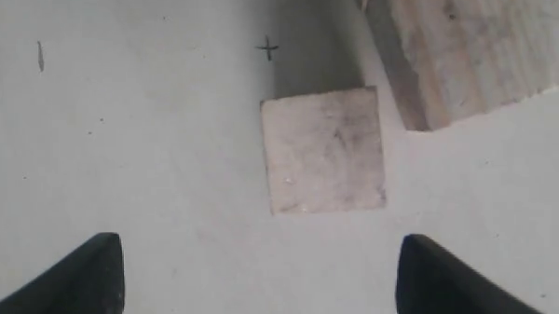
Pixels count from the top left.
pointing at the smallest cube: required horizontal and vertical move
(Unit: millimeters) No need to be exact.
22 mm to the right / 16 mm up

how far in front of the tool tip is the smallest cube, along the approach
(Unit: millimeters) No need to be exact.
39 mm

